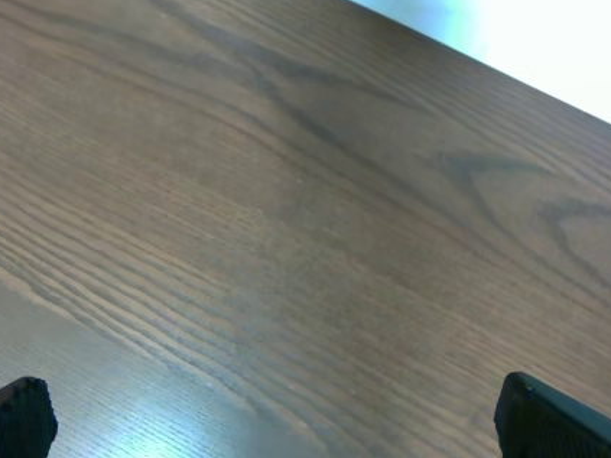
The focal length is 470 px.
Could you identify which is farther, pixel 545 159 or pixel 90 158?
pixel 545 159

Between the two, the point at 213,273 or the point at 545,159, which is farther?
the point at 545,159

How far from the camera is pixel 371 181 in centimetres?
40.8

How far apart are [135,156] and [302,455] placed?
27.8 cm

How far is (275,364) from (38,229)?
0.734 feet

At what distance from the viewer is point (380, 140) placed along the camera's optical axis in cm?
41.5

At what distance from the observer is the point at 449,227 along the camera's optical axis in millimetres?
409

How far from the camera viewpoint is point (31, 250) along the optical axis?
14.33 inches

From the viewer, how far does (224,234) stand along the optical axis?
385mm

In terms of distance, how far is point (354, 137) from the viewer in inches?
16.26

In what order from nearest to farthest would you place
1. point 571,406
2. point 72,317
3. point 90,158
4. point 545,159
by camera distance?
point 571,406 < point 72,317 < point 90,158 < point 545,159

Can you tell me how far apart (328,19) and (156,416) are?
1.217 feet

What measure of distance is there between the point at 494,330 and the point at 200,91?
320 millimetres

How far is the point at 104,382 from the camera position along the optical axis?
354 mm

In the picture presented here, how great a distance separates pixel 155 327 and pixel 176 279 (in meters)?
0.042

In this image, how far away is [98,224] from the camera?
37.4 cm

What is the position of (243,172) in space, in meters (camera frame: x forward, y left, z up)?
(0.396, 0.053, 0.048)

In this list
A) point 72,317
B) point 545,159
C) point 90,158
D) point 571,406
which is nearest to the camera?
point 571,406

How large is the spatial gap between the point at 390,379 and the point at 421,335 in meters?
0.043

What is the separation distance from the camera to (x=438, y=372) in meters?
0.387

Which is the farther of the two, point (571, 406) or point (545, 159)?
point (545, 159)

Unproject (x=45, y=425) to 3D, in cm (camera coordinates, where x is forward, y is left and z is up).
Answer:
(8.8, 5.2, -3.9)

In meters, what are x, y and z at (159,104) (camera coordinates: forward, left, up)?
(0.398, 0.127, 0.108)
